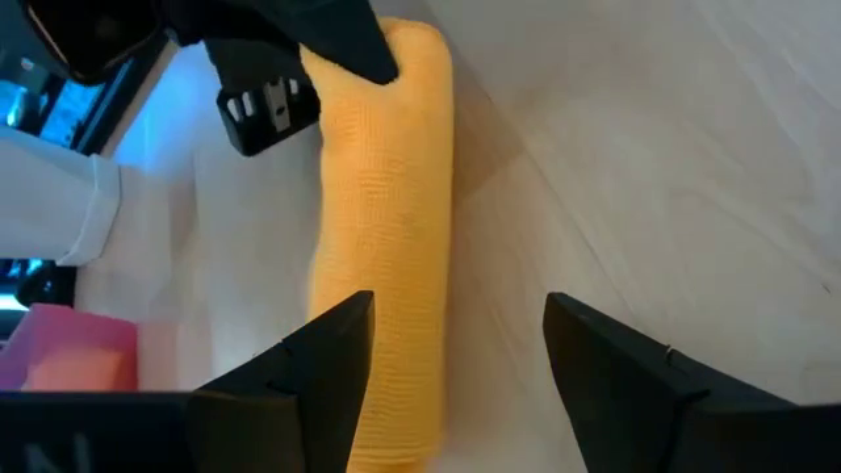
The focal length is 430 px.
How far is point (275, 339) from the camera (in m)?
0.242
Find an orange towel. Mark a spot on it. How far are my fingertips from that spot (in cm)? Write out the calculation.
Where the fingertips would meet: at (463, 315), depth ≈ 11.0 cm
Orange towel: at (386, 122), depth ≈ 14.1 cm
Ahead = object depth − fingertip depth = 14.1 − 11.0 = 3.1 cm
Right of the fingertips ≈ -2.3 cm
Down from the fingertips ≈ -5.8 cm
Straight-line distance = √(ahead² + right² + down²) = √(3.1² + (-2.3)² + (-5.8)²) = 7.0 cm
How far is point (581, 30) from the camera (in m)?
0.164
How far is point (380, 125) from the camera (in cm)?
14.0
